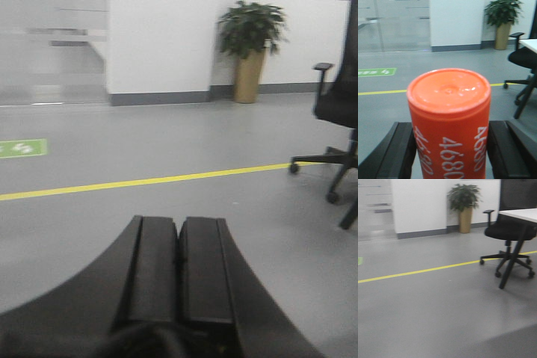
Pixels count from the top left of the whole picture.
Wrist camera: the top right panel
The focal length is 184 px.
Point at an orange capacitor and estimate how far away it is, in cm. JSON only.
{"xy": [448, 108], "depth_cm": 7.9}
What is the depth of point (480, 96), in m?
0.09
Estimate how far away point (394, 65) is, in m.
2.88
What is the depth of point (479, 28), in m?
3.38
